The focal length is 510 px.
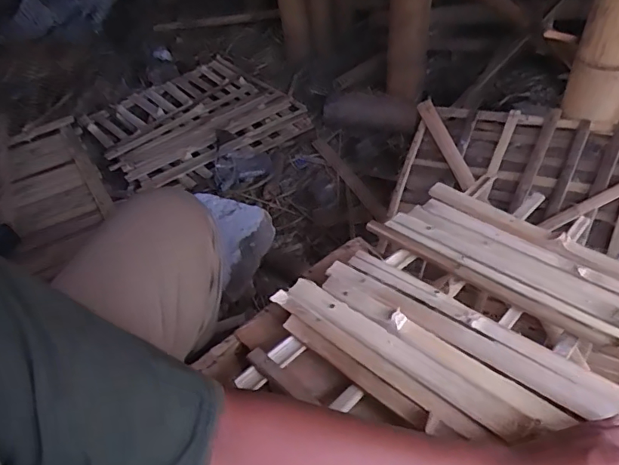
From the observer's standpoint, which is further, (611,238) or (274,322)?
(611,238)

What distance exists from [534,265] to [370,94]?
82.5cm

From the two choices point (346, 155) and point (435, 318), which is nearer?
point (435, 318)

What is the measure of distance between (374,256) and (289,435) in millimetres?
317

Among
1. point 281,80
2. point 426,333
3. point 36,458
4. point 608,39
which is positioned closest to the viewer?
point 36,458

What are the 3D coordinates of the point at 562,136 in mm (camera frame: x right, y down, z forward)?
(450, -171, 901)

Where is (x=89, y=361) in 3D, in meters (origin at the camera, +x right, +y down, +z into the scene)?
(-0.136, 0.079, 0.313)

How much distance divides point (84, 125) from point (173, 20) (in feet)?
1.734

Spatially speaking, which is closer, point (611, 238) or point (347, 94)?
point (611, 238)

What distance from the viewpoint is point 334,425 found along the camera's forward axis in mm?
414

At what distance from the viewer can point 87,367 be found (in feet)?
1.016

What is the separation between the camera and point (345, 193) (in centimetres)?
121.2

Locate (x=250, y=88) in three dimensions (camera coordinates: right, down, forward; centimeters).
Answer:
(-17.6, -42.8, 151.0)

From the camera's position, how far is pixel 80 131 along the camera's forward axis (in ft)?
4.150

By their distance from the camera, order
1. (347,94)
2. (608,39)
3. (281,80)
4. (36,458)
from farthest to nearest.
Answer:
(281,80)
(347,94)
(608,39)
(36,458)

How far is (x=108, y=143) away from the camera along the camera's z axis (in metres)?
1.357

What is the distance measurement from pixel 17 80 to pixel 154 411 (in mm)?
1490

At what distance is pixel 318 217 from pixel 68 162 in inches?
23.10

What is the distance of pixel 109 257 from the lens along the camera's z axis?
1.844ft

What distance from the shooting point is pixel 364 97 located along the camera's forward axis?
1325 mm

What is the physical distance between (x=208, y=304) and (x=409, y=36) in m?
0.930

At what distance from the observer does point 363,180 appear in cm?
124.0

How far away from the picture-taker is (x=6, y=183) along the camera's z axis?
3.706 ft
